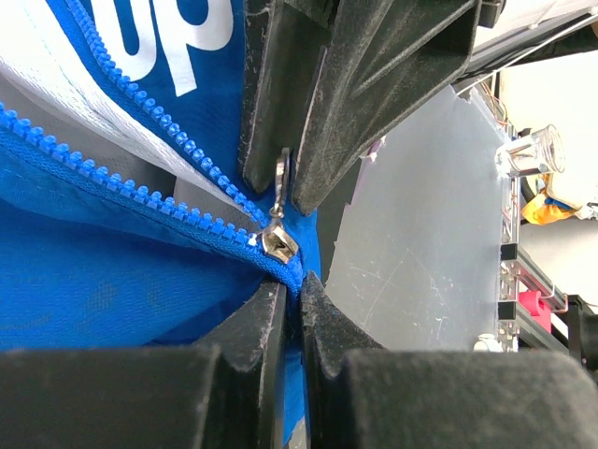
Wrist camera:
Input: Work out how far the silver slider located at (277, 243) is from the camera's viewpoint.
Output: 11.8 centimeters
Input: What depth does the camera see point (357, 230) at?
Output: 44.5 centimeters
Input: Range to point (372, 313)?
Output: 43.9 centimeters
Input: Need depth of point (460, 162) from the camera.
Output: 65.7 centimeters
